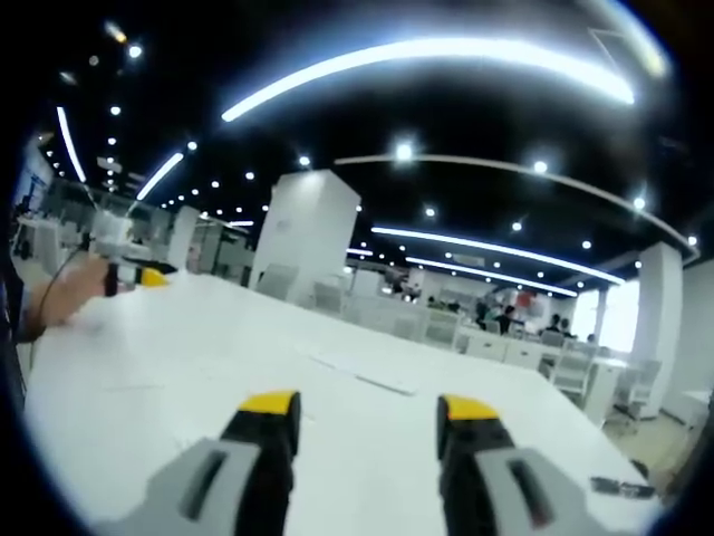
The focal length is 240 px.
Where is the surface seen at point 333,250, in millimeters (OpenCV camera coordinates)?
(-418, -447, 3136)

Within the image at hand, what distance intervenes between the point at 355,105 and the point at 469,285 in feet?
13.58

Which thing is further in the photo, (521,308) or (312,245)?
(521,308)

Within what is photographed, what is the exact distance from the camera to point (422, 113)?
1.90 metres

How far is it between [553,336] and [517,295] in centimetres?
228.0

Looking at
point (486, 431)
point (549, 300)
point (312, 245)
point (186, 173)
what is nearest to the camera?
point (486, 431)

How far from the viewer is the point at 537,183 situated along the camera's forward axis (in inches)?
96.26

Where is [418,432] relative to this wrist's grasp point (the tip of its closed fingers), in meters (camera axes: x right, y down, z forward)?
(0.063, 0.145, 0.138)

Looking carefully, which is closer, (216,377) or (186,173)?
(216,377)

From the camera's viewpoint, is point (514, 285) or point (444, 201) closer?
point (444, 201)

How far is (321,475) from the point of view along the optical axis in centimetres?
16.1

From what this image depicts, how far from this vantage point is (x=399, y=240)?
4944mm

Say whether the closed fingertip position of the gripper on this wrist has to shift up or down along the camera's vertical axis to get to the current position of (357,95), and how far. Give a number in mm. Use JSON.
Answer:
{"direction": "up", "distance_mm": 1928}

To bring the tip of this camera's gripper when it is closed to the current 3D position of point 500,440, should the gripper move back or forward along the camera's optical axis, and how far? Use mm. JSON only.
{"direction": "back", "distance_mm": 68}

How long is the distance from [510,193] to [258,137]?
3.74 metres

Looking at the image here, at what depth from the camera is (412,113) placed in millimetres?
1933

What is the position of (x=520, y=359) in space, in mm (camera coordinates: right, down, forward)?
(1518, 729, 1837)

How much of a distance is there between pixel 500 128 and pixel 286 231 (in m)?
2.85

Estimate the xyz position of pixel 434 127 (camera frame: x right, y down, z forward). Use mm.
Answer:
(767, -1701, 2072)

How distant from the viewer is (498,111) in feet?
5.13

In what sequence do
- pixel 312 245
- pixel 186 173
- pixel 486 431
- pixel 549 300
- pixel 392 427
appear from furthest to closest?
pixel 549 300 → pixel 186 173 → pixel 312 245 → pixel 392 427 → pixel 486 431

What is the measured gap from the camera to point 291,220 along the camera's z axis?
2861mm

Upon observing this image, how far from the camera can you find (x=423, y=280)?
4.97 metres

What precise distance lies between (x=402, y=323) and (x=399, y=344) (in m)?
0.62

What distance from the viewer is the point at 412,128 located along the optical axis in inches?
85.20

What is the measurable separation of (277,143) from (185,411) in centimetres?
336.7

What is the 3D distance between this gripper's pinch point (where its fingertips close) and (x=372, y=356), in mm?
484
